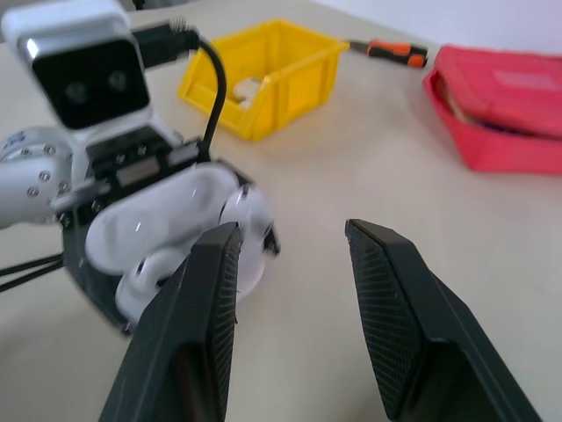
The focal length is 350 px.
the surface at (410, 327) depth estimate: 6.0 centimeters
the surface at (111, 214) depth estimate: 12.1 centimeters
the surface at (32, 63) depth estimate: 13.6 centimeters
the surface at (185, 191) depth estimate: 13.3 centimeters
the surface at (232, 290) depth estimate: 7.6 centimeters
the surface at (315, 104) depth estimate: 47.0 centimeters
